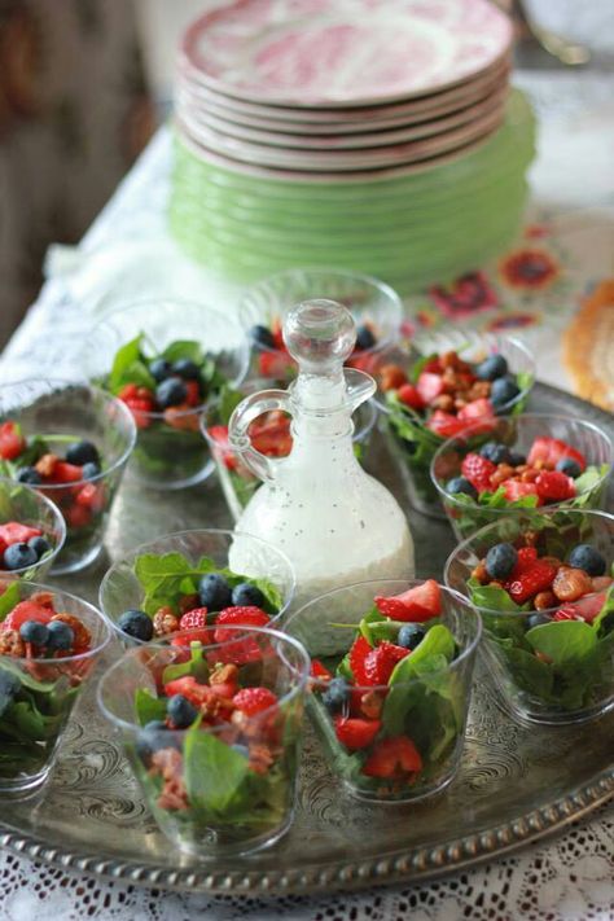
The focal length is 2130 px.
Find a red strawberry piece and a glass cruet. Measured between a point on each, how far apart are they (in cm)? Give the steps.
Red strawberry piece: at (413, 602), depth ≈ 89.9 cm
Glass cruet: at (320, 466), depth ≈ 95.6 cm
Gap in the image plane ≈ 6.9 cm
Depth gap = 95.6 - 89.9 = 5.7 cm
Distance = √(gap in the image plane² + depth gap²) = √(6.9² + 5.7²) = 8.9 cm
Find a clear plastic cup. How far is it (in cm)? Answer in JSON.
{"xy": [223, 742], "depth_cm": 82.3}
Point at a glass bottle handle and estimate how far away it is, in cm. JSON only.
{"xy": [244, 425], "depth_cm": 94.5}
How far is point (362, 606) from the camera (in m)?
0.912
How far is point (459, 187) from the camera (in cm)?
123.3
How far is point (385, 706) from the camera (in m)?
0.841
